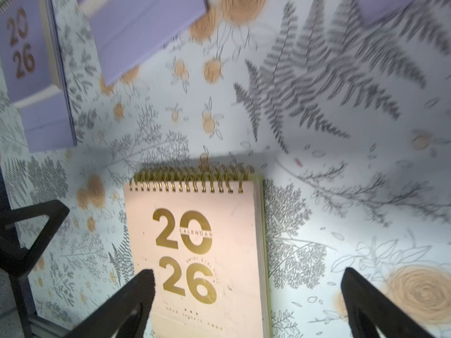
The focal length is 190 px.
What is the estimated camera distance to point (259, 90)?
152 millimetres

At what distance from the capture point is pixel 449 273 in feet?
0.34

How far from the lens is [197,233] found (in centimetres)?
16.7

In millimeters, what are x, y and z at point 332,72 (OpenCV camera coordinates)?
(74, -62, 124)

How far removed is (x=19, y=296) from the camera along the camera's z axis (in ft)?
1.68

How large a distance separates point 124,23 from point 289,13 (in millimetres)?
175

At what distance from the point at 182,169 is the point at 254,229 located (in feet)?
0.33

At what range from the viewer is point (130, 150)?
0.24 meters

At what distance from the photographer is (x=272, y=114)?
14.9 cm

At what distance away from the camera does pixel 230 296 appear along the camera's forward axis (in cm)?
15.7

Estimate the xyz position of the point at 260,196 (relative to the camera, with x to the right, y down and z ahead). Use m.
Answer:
(0.029, 0.021, 0.151)

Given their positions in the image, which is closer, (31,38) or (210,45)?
(210,45)

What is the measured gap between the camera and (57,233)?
1.215 ft

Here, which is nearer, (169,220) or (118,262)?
(169,220)

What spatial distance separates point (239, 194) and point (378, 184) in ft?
0.31

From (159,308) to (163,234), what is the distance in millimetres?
83

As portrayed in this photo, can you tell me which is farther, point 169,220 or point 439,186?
point 169,220
